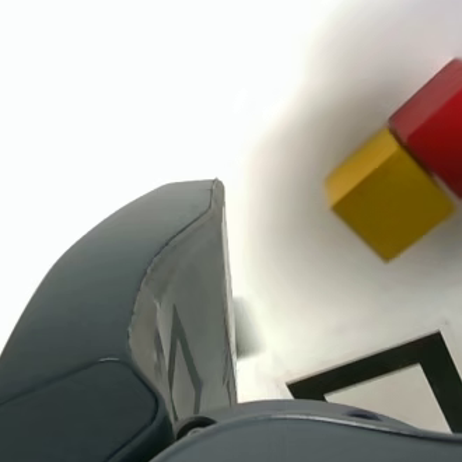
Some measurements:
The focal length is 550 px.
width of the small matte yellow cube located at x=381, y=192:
2.0 inches
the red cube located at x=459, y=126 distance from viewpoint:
8.8 inches
